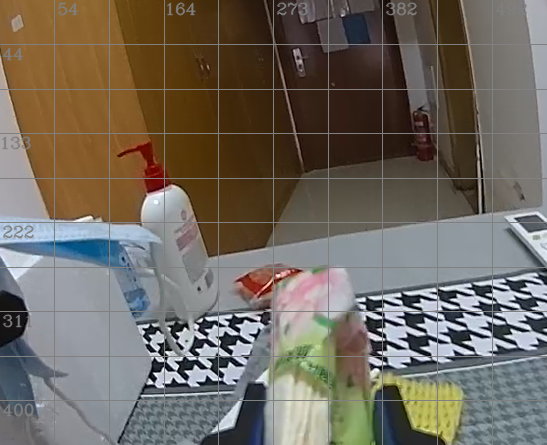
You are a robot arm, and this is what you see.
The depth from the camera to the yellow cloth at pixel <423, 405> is 25.9cm.
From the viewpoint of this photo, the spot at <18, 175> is 156.8cm away.
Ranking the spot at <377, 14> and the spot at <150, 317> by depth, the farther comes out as the spot at <377, 14>.
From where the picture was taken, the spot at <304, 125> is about 387.9cm away.
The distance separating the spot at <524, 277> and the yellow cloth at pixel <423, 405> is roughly 21.0cm.
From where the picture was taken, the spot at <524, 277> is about 38.6cm away.
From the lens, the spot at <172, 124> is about 170.7cm away.
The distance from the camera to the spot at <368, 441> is 9.7cm.
